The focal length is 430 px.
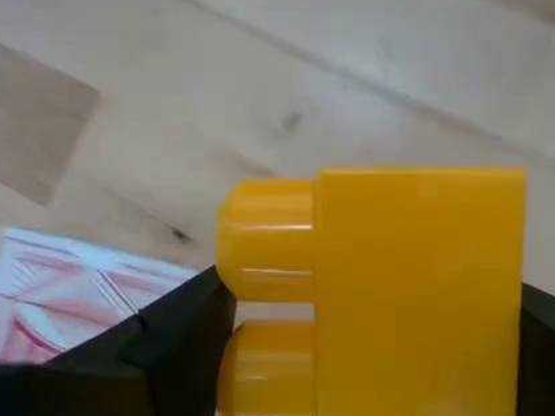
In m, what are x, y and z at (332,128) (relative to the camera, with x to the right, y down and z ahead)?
(0.019, -0.028, 0.150)

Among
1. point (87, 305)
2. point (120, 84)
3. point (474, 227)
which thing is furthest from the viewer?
point (120, 84)

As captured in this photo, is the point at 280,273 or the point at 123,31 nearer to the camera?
the point at 280,273

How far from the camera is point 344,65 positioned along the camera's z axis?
5.93 inches

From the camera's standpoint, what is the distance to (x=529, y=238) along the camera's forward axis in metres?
0.139

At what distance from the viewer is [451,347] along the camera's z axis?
0.251 ft

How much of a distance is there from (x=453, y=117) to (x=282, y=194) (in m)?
0.087

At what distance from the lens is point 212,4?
0.158 meters

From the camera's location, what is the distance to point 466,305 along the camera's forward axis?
0.249 feet

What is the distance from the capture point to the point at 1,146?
166 millimetres

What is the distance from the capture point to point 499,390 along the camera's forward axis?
0.251 ft

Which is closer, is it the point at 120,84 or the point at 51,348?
the point at 51,348

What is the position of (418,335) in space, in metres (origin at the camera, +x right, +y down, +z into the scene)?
(0.026, 0.023, 0.077)

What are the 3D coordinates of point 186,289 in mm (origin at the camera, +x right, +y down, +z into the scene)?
(-18, 17, 90)

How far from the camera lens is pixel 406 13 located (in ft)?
0.487

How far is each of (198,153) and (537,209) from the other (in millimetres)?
118

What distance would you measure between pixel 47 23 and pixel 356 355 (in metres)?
0.163

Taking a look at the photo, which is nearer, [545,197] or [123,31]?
[545,197]

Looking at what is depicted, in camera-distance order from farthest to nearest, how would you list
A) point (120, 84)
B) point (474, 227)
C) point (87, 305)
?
point (120, 84) → point (87, 305) → point (474, 227)

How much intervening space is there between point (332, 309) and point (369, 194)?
0.022m

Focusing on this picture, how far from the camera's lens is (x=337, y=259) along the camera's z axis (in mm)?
80

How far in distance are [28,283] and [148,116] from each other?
67 mm

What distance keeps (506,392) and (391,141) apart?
91 millimetres
